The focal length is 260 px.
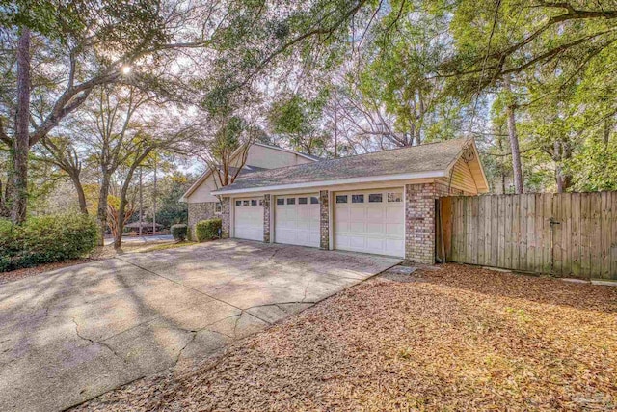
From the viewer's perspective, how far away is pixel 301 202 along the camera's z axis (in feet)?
32.0

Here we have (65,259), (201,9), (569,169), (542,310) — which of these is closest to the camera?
(542,310)

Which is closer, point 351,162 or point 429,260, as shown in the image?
point 429,260

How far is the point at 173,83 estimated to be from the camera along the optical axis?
883cm

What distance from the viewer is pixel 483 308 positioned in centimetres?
392

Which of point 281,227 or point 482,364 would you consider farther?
point 281,227

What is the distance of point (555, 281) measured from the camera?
5332 mm

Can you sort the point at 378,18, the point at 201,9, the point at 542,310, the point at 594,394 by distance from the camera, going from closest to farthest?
the point at 594,394
the point at 542,310
the point at 378,18
the point at 201,9

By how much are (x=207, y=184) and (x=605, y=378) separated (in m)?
18.8

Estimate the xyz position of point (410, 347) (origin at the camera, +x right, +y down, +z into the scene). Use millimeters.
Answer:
(1091, 1520, 2824)

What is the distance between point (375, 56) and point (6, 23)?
22.3 feet

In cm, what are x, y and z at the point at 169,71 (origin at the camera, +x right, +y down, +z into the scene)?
(-466, -448, 880)

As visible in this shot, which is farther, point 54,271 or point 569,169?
point 569,169

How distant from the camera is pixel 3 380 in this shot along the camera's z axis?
7.72 feet

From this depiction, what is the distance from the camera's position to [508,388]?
219 cm

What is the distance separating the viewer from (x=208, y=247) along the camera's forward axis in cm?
1015

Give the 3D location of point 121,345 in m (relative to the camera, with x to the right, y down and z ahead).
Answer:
(-2.08, 1.56, 2.93)

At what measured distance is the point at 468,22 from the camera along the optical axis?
5.77 meters

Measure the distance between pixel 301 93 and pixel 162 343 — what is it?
16.5ft

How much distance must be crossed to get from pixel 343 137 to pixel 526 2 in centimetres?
1632

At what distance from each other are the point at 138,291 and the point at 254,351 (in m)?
3.25

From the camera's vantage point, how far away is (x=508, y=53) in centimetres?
546

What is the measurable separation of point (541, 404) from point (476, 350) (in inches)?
29.5
